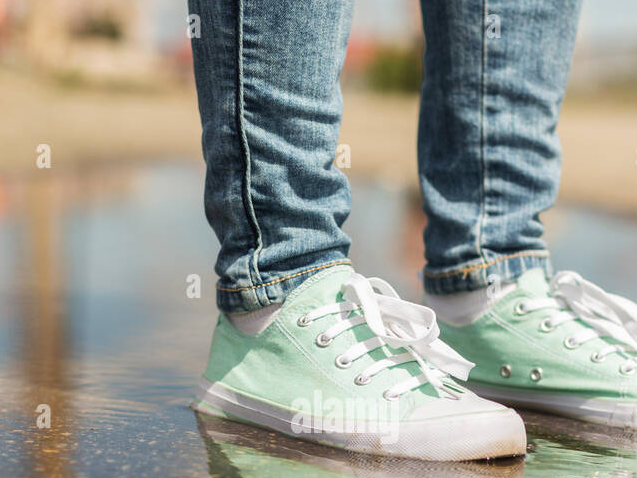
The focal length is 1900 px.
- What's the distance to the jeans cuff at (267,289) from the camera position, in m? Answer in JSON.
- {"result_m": 1.346}
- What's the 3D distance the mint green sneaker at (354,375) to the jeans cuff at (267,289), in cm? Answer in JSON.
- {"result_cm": 9.5}
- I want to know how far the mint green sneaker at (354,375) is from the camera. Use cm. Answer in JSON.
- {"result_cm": 131.1}
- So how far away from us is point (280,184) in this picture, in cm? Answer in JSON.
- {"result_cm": 132.2}
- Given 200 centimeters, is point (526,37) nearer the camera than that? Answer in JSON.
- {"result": true}
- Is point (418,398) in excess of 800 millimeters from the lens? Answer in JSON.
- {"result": true}
